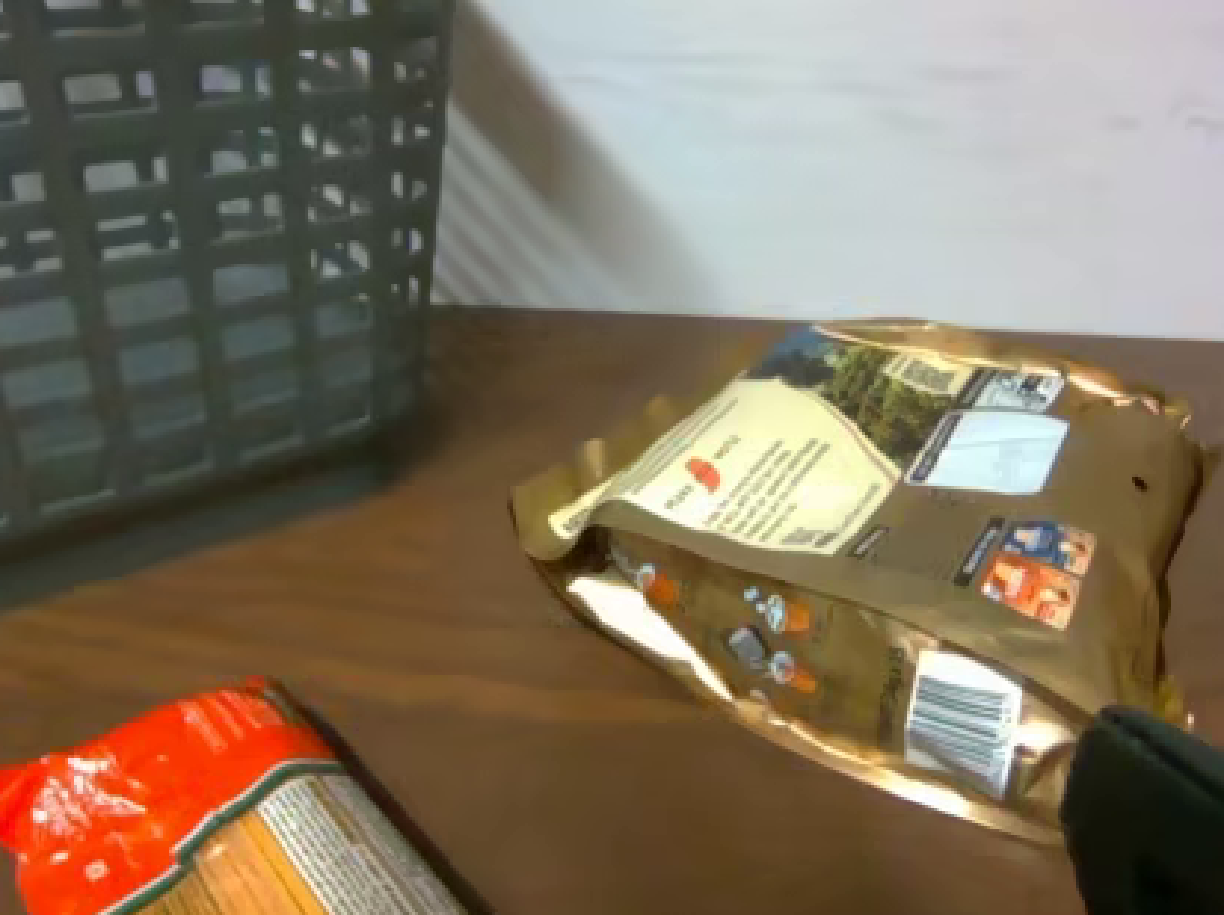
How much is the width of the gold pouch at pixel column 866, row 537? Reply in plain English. The gold pouch at pixel column 866, row 537 measures 205 mm across.
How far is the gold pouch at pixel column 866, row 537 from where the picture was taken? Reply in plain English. The gold pouch at pixel column 866, row 537 has a depth from the camera of 308 mm.
